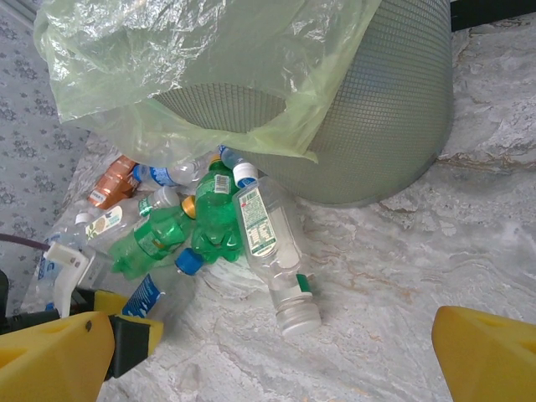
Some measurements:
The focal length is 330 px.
**Question:** Taking the blue cap at (x=188, y=261) as zero, is the gripper's sideways error toward the camera's right or left?
**Answer:** Right.

**Question:** If the two vertical halves of the frame changed places, would the green bottle at (x=166, y=229) be found to the left of the centre line?
**Answer:** No.

